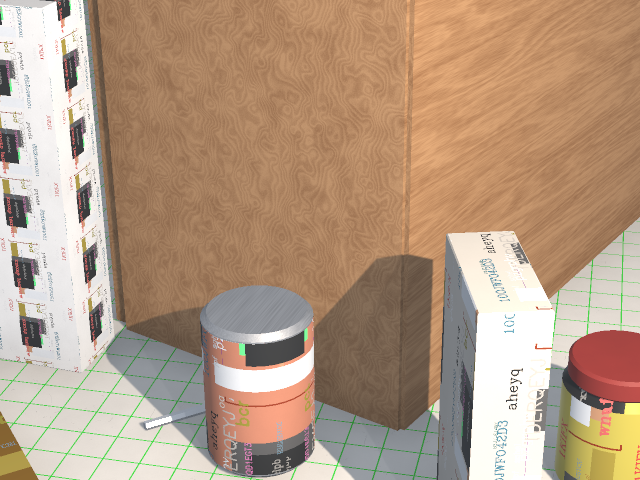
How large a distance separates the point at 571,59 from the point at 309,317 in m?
0.321

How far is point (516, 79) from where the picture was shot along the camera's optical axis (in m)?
0.880

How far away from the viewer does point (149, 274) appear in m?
0.959

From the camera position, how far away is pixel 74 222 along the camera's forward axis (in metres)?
0.897

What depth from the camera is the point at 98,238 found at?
93.6 cm

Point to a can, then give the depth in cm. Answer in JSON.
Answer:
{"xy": [259, 380], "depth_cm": 78.1}

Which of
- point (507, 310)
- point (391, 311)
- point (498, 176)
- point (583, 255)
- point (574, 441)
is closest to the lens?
point (507, 310)

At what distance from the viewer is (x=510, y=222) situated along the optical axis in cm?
93.3

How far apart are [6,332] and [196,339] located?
0.146 metres

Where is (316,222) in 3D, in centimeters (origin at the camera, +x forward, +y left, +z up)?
(83.9, 0.2, 1.2)

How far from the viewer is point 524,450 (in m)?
0.675

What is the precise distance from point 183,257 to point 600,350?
324mm

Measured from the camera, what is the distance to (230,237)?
89.2 cm

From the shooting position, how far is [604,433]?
75.9 centimetres

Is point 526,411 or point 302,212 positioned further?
point 302,212

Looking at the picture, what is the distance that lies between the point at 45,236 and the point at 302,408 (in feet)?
0.778

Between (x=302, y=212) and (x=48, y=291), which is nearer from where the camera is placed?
(x=302, y=212)

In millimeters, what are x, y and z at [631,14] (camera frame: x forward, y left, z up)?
(1039, -264, 191)
